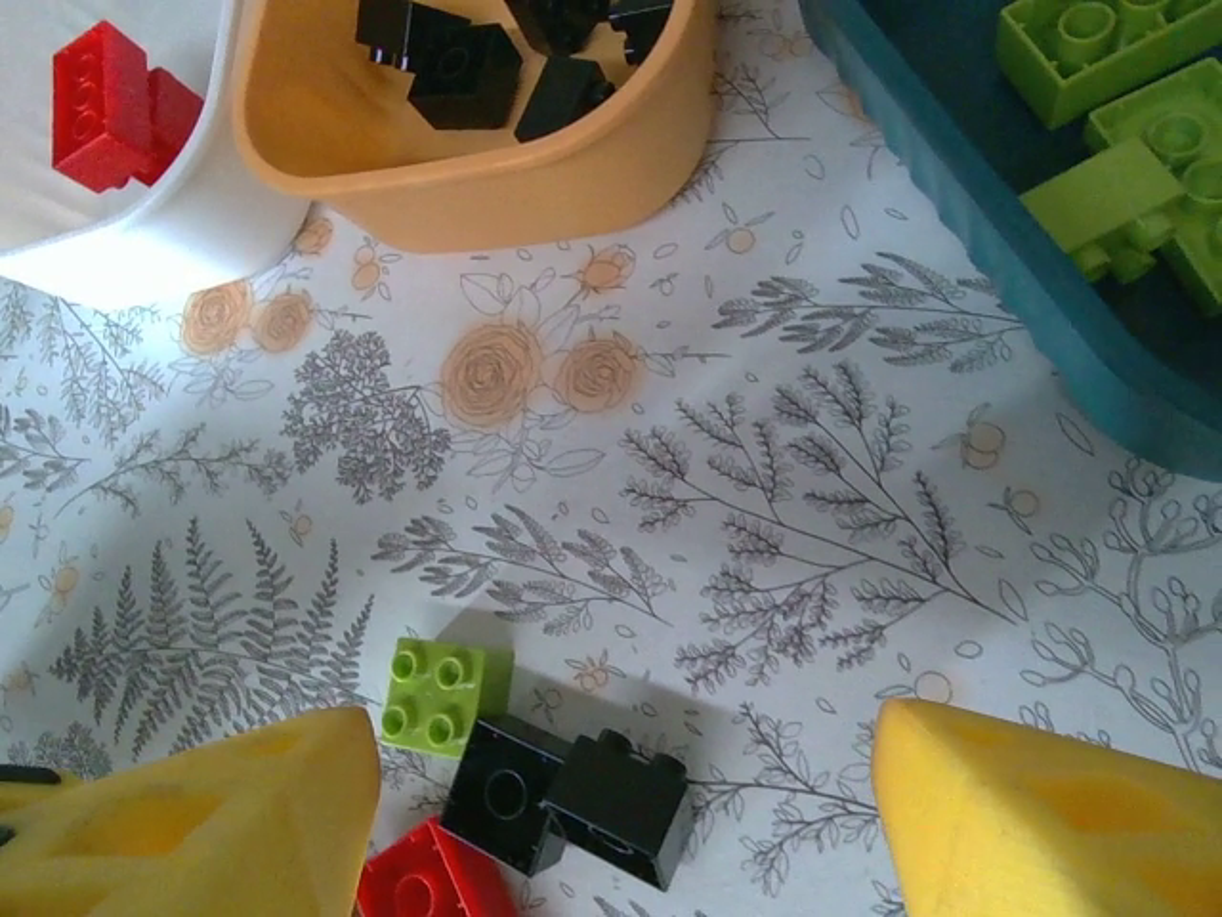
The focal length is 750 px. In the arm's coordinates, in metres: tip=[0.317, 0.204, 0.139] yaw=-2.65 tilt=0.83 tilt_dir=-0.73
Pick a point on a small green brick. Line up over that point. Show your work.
Small green brick: at (447, 686)
Spot straight below the gripper: (781, 722)
Offset right in the picture ≈ -0.091 m
Offset up in the picture ≈ 0.011 m
Picture right, in the arm's axes = (cos(yaw), sin(yaw)) = (cos(-2.65), sin(-2.65)) = (-0.882, -0.472)
Picture up, in the arm's axes = (-sin(yaw), cos(yaw)) = (0.472, -0.882)
Move = offset right × picture right + offset up × picture up = -0.091 × (-0.882, -0.472) + 0.011 × (0.472, -0.882) = (0.085, 0.033) m
New position = tip + move = (0.317, 0.204) + (0.085, 0.033) = (0.402, 0.237) m
Distance to move = √(0.085² + 0.033²) = 0.091 m
Lined up before the move (within 0.02 m)? 0.091 ≥ 0.02, so no
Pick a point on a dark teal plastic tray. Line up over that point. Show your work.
Dark teal plastic tray: at (1135, 354)
Spot straight below the gripper: (781, 722)
Offset right in the picture ≈ 0.082 m
Offset up in the picture ≈ 0.064 m
Picture right, in the arm's axes = (cos(yaw), sin(yaw)) = (cos(-2.65), sin(-2.65)) = (-0.882, -0.472)
Picture up, in the arm's axes = (-sin(yaw), cos(yaw)) = (0.472, -0.882)
Move = offset right × picture right + offset up × picture up = 0.082 × (-0.882, -0.472) + 0.064 × (0.472, -0.882) = (-0.042, -0.095) m
New position = tip + move = (0.317, 0.204) + (-0.042, -0.095) = (0.275, 0.109) m
Distance to move = √((-0.042)² + (-0.095)²) = 0.104 m
Lined up before the move (within 0.02 m)? 0.104 ≥ 0.02, so no
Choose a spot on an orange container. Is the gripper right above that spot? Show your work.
Orange container: at (329, 125)
Spot straight below the gripper: (781, 722)
Offset right in the picture ≈ -0.145 m
Offset up in the picture ≈ 0.217 m
Picture right, in the arm's axes = (cos(yaw), sin(yaw)) = (cos(-2.65), sin(-2.65)) = (-0.882, -0.472)
Picture up, in the arm's axes = (-sin(yaw), cos(yaw)) = (0.472, -0.882)
Move = offset right × picture right + offset up × picture up = -0.145 × (-0.882, -0.472) + 0.217 × (0.472, -0.882) = (0.230, -0.123) m
New position = tip + move = (0.317, 0.204) + (0.230, -0.123) = (0.547, 0.081) m
Distance to move = √(0.230² + (-0.123)²) = 0.261 m
Lined up (within 0.02 m)? 0.261 ≥ 0.02, so no
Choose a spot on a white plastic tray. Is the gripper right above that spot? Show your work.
White plastic tray: at (128, 247)
Spot straight below the gripper: (781, 722)
Offset right in the picture ≈ -0.215 m
Offset up in the picture ≈ 0.170 m
Picture right, in the arm's axes = (cos(yaw), sin(yaw)) = (cos(-2.65), sin(-2.65)) = (-0.882, -0.472)
Picture up, in the arm's axes = (-sin(yaw), cos(yaw)) = (0.472, -0.882)
Move = offset right × picture right + offset up × picture up = -0.215 × (-0.882, -0.472) + 0.170 × (0.472, -0.882) = (0.270, -0.048) m
New position = tip + move = (0.317, 0.204) + (0.270, -0.048) = (0.587, 0.156) m
Distance to move = √(0.270² + (-0.048)²) = 0.274 m
Lined up (within 0.02 m)? 0.274 ≥ 0.02, so no
